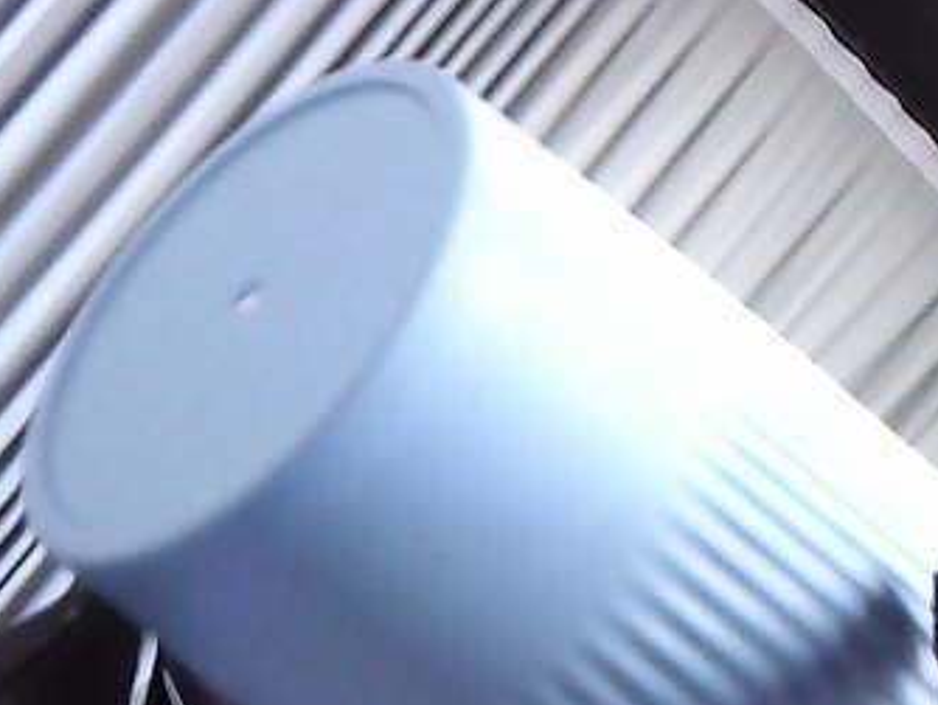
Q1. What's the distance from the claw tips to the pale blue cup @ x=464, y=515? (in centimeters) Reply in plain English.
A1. The distance from the fingertips to the pale blue cup @ x=464, y=515 is 1.9 centimeters.

